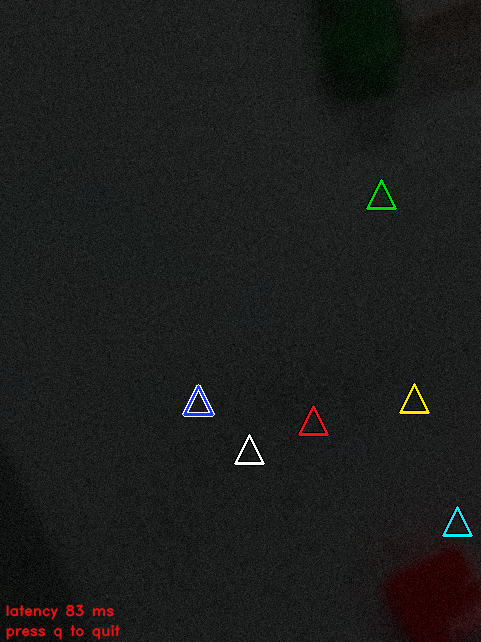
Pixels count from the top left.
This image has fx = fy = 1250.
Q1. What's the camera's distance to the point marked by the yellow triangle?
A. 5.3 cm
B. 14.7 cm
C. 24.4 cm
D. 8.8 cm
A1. C. 24.4 cm

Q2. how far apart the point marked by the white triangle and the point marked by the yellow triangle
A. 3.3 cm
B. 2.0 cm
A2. A. 3.3 cm

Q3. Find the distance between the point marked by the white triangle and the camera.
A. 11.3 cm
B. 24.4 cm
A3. B. 24.4 cm

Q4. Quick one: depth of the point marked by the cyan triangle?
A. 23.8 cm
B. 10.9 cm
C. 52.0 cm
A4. A. 23.8 cm

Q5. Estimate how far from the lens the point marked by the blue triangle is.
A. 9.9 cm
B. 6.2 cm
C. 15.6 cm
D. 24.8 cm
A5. D. 24.8 cm

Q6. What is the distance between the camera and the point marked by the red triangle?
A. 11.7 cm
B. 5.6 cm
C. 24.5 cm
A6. C. 24.5 cm

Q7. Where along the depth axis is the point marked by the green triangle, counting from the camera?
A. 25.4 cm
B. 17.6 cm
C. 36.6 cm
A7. A. 25.4 cm

